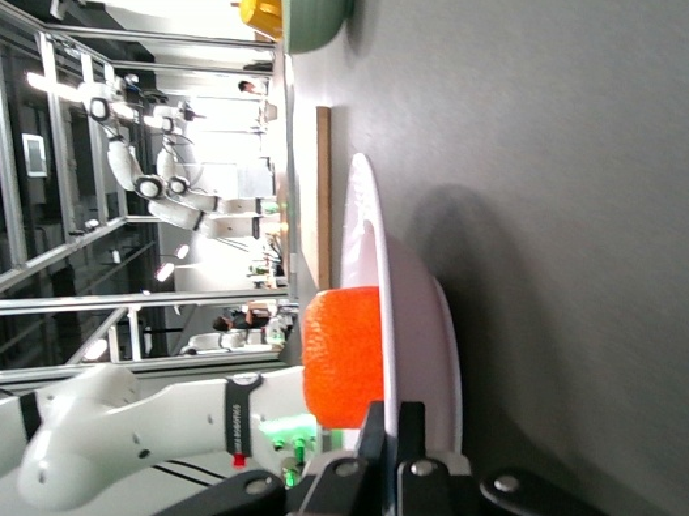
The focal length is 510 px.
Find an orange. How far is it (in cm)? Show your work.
Pixel: (341, 323)
Opposite edges: (339, 288), (345, 427)
Size in the image = √((345 − 339)² + (427 − 288)²) = 139 px
Physical size ≈ 5.8 cm
Distance from the camera = focal length × physical size ÷ size in the image = 510 × 5.8 ÷ 139 = 21.3 cm
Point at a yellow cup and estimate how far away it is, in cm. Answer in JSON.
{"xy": [260, 9], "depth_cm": 86.3}
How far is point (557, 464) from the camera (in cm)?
14.6
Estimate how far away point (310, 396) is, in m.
0.212
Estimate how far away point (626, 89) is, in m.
0.113
